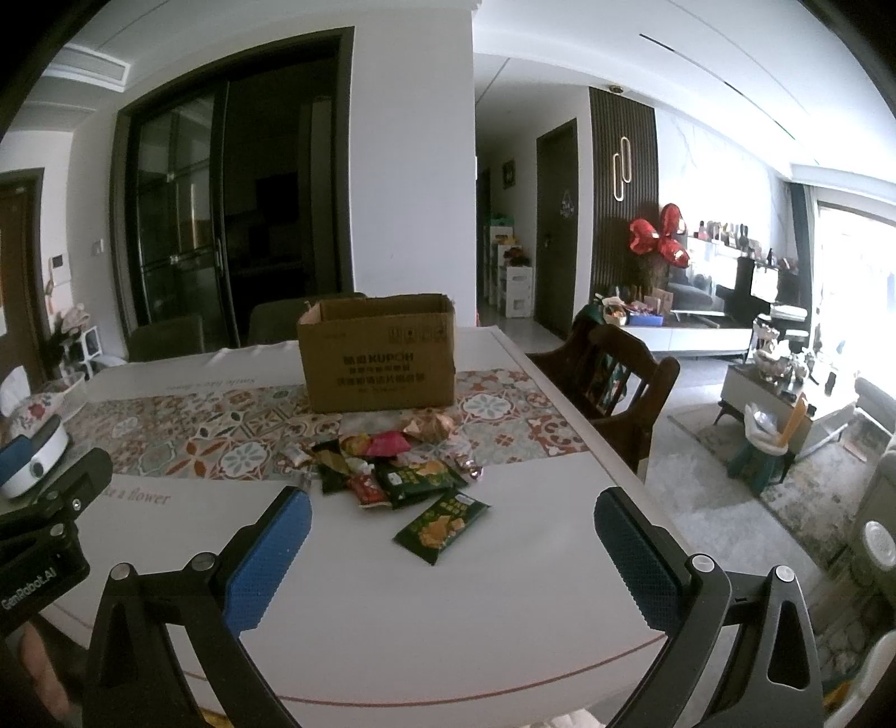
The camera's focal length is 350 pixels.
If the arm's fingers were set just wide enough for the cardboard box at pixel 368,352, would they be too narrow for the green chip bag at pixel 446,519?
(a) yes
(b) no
b
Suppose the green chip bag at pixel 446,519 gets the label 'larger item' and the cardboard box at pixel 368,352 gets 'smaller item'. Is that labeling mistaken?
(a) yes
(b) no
a
